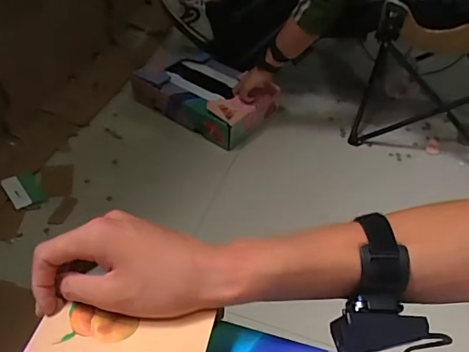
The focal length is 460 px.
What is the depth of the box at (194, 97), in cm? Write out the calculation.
Opposite edges: (145, 64), (258, 127)
Real size ≈ 39.8 cm
Apparent size = √((258 − 145)² + (127 − 64)²) = 129 px
Distance from the camera = focal length × real size / apparent size = 460 × 39.8 / 129 = 141.9 cm
